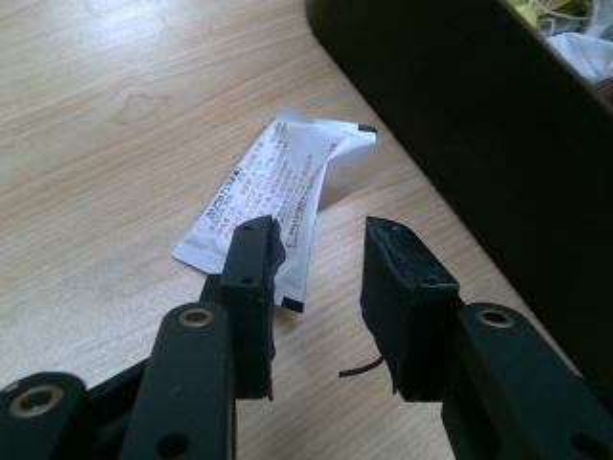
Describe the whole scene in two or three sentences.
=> A black two-fingered gripper is open above a light wood-grain surface, with a white printed sachet lying just beyond its left finger. A dark-sided container stands on the right, with some yellow and white items visible inside at the top corner.
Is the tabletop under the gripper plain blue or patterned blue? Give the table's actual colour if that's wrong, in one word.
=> Beige
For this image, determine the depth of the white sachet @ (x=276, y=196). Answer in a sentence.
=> The camera's distance to the white sachet @ (x=276, y=196) comes out to 12.9 cm.
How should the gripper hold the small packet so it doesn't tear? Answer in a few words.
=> Gently, with a light pinch.
